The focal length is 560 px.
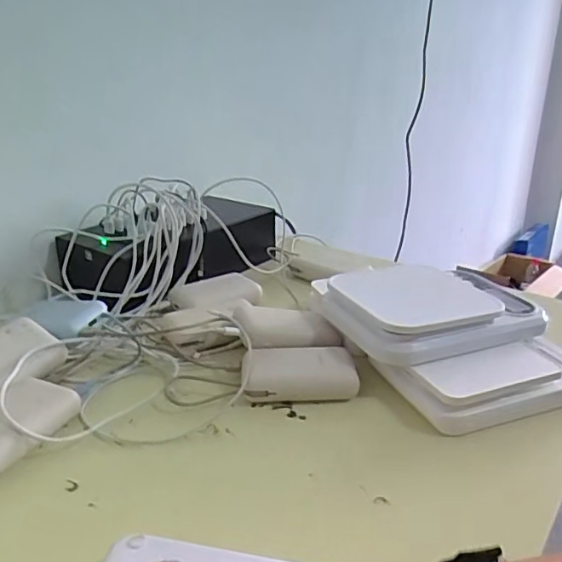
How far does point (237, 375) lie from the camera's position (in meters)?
0.529

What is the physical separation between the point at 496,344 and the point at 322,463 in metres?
0.197

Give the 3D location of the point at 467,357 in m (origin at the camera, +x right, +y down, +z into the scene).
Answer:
(0.168, 0.068, 0.501)

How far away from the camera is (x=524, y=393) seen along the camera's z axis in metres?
0.466

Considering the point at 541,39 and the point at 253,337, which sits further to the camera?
the point at 541,39

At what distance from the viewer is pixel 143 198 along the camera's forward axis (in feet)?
2.408

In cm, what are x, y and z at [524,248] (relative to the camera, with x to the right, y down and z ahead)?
(100.8, -13.5, 230.5)

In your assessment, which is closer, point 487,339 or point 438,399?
point 438,399

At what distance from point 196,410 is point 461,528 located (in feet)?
0.769

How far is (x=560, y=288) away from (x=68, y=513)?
2.084 meters

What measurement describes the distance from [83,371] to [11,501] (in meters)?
0.178

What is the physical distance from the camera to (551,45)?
2175 mm

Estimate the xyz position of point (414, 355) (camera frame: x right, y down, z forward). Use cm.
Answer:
(11.5, 6.4, 48.1)

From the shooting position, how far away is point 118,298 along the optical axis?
62.9 centimetres

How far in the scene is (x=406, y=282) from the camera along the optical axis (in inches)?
23.12

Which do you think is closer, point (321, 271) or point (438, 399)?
point (438, 399)

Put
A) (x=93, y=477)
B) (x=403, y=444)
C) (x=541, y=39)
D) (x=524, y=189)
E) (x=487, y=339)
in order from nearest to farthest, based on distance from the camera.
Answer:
(x=93, y=477) < (x=403, y=444) < (x=487, y=339) < (x=541, y=39) < (x=524, y=189)

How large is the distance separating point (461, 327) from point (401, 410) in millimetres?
92

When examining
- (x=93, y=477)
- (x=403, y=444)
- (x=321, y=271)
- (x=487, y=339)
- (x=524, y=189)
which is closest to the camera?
(x=93, y=477)

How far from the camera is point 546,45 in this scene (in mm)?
2134

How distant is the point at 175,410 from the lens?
1.569ft

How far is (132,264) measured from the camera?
0.634m

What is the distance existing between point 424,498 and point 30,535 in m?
0.288
